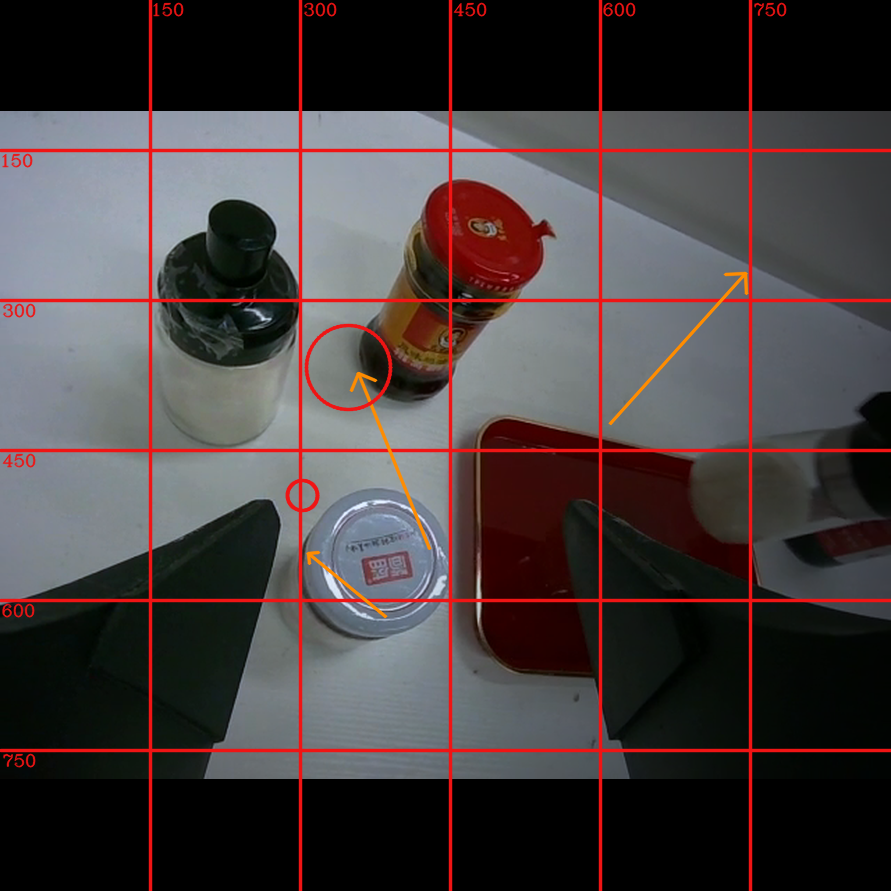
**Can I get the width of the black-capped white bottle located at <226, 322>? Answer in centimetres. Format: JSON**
{"value_cm": 5.8}

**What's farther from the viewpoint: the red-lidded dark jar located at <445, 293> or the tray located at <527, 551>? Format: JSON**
{"value": "tray"}

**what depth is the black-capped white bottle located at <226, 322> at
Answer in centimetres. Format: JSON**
{"value_cm": 22.2}

